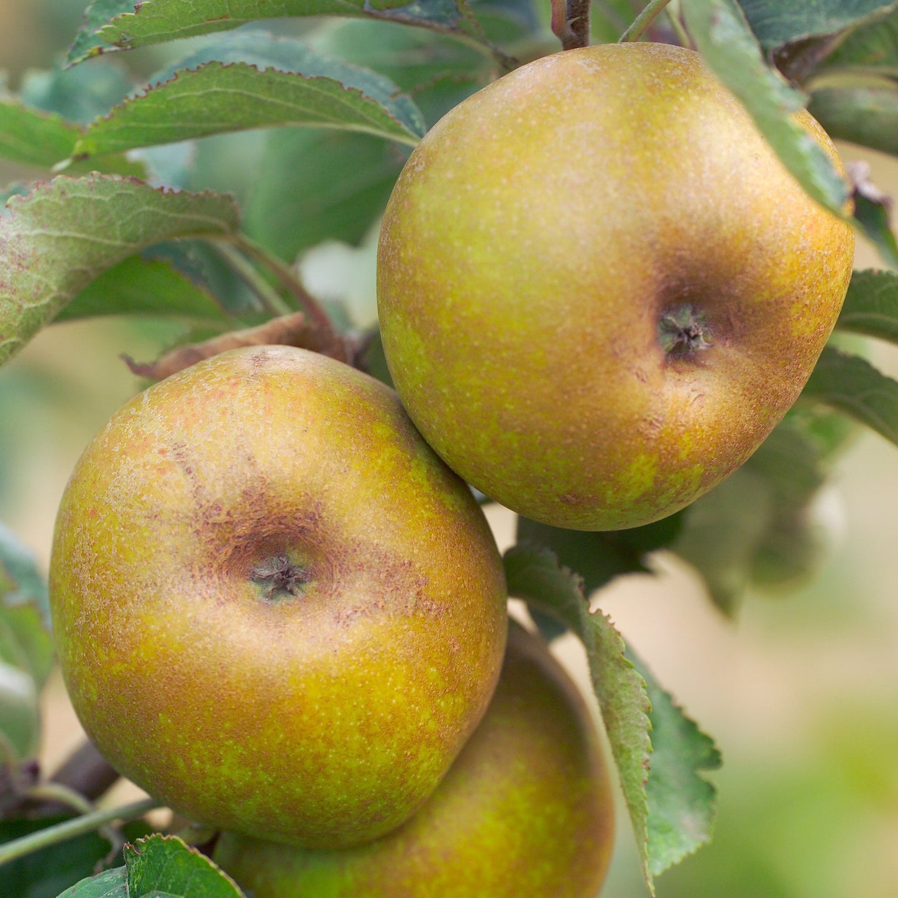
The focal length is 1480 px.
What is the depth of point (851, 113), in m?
0.257
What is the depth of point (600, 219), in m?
0.187
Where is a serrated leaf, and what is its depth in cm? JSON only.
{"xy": [255, 99], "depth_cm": 23.0}
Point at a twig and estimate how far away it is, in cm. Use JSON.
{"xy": [86, 772], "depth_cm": 27.1}
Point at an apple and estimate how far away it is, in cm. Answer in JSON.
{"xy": [276, 598], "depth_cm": 20.5}
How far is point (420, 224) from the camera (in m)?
0.197
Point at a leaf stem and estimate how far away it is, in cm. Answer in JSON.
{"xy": [286, 280], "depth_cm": 26.4}
